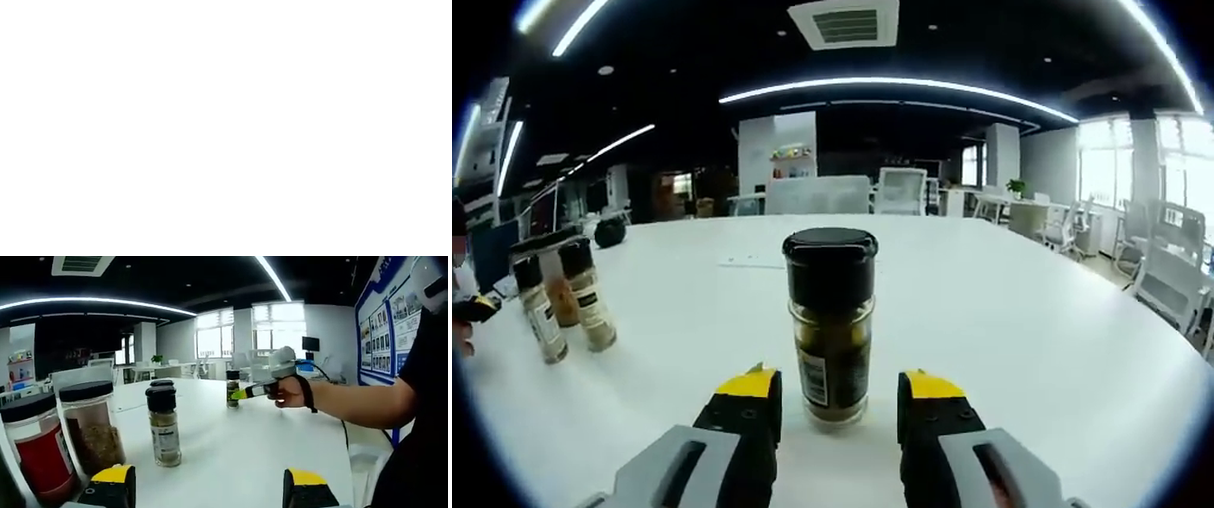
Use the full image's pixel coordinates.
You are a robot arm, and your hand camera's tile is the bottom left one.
(1) How far should the jaws open to grab the slim shaker @ [163, 426]? I need it in millimetres. Answer in JSON.
Solution: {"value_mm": 34}
(2) What depth does the camera see the slim shaker @ [163, 426] at? I need it in millimetres. Answer in JSON.
Solution: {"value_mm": 204}
